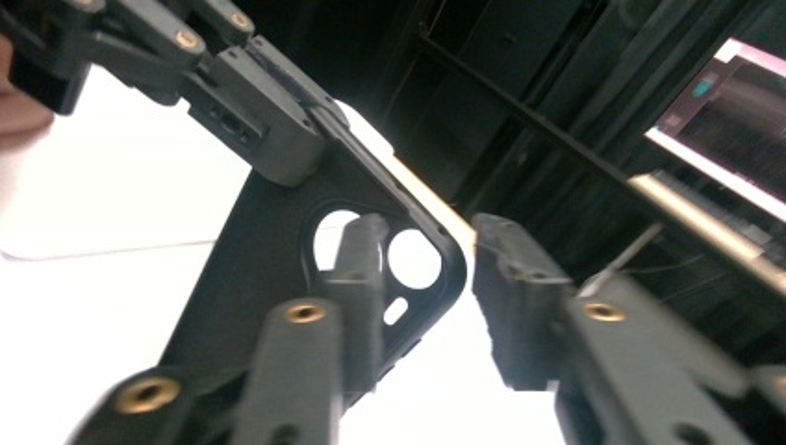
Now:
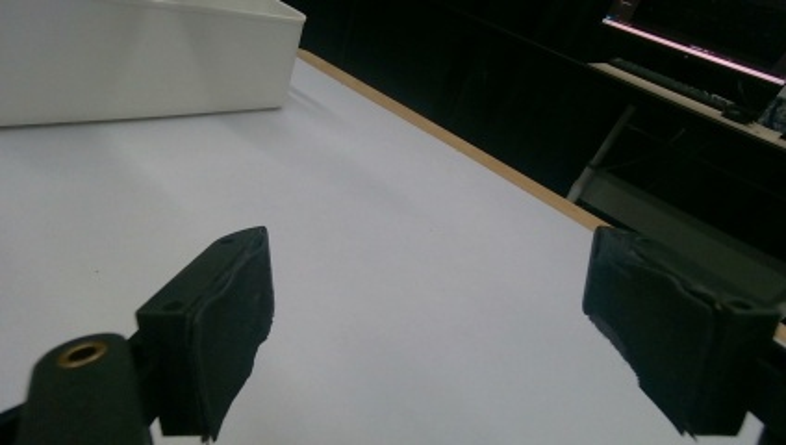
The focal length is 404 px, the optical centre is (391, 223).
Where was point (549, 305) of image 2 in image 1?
out of view
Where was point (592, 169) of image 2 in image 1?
[614, 271]
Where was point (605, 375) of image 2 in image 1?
out of view
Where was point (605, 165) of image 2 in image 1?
[625, 268]
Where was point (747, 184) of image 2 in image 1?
[772, 317]
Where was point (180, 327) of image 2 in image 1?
on the gripper
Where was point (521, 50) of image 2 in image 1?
[570, 151]
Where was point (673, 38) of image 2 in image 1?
[718, 160]
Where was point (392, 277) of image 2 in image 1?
out of view
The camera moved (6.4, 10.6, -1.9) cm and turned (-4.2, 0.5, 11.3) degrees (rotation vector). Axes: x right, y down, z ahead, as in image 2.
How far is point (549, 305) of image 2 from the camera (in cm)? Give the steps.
In image 1: out of view, so can't triangulate
Depth ≈ 30.1 cm
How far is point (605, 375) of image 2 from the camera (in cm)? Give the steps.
In image 1: out of view, so can't triangulate
Depth ≈ 25.9 cm
